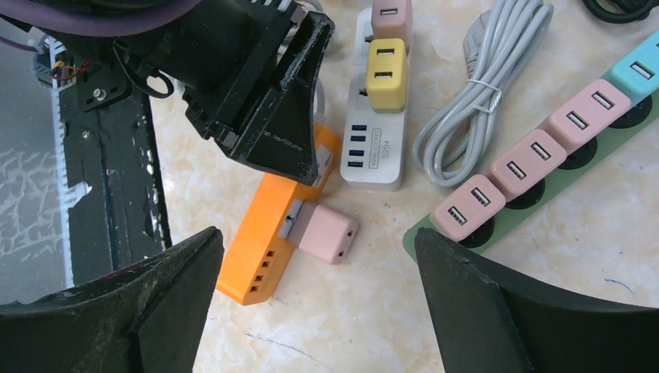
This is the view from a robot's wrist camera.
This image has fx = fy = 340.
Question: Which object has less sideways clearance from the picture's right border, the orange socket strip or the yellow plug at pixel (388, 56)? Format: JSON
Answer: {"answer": "the yellow plug"}

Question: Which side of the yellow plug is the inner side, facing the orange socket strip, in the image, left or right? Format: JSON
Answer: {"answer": "left"}

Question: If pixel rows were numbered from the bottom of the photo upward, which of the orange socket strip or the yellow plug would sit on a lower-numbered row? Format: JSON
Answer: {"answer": "the orange socket strip"}

